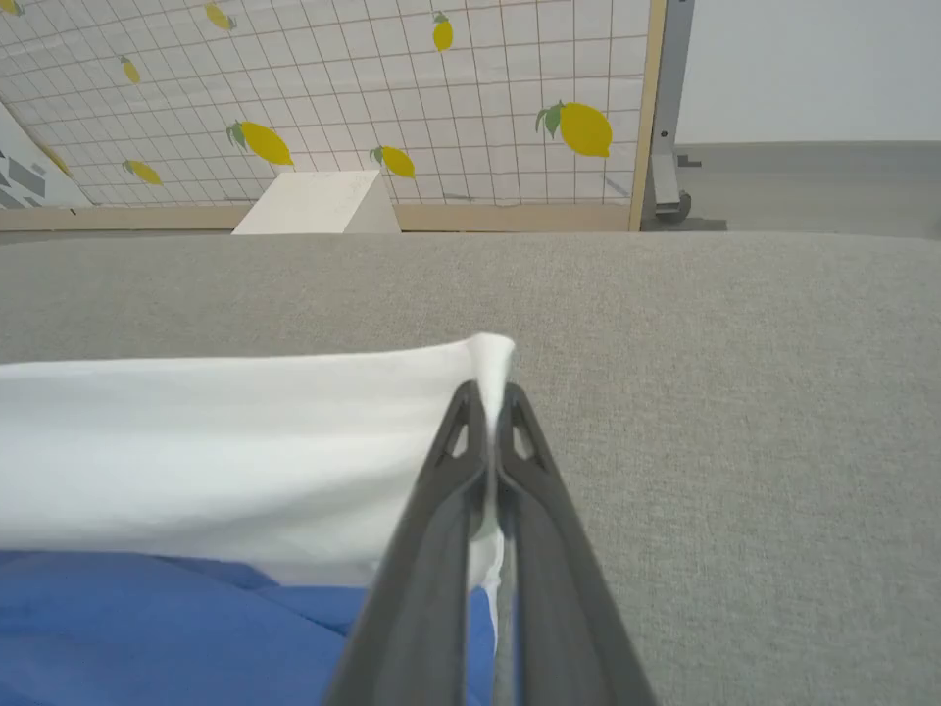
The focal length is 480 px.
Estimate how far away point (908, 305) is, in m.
0.282
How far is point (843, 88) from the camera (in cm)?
77.5
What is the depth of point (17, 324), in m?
0.400
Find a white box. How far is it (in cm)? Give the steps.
Position in the image: (317, 200)
Edges: (257, 201), (390, 200)
Apparent size = sqrt((390 - 257)**2 + (201 - 200)**2) = 133 px
Physical size ~ 25.1 cm
Depth = focal length * physical size / apparent size = 480 * 25.1 / 133 = 90.6 cm
